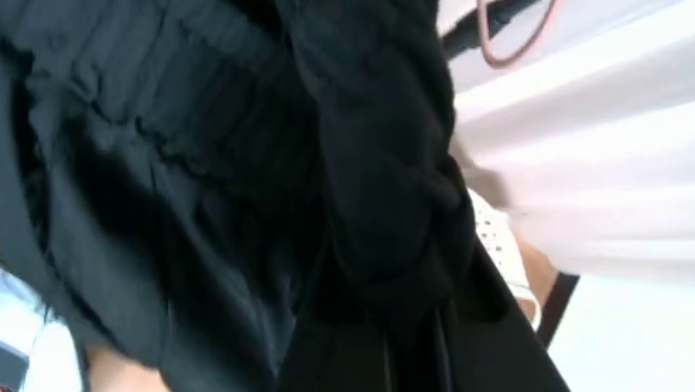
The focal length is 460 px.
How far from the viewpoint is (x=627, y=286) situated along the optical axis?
1309 millimetres

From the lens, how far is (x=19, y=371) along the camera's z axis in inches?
28.66

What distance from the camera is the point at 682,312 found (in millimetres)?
1128

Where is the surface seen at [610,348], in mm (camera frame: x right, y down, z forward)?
(740, 429, 1245)

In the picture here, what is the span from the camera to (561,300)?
1.496m

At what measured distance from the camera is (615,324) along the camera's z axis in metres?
1.276

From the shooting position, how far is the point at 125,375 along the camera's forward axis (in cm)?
100.4

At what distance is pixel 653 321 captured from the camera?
1.184 metres

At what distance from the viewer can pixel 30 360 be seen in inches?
28.38

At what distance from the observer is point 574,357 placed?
1.330m
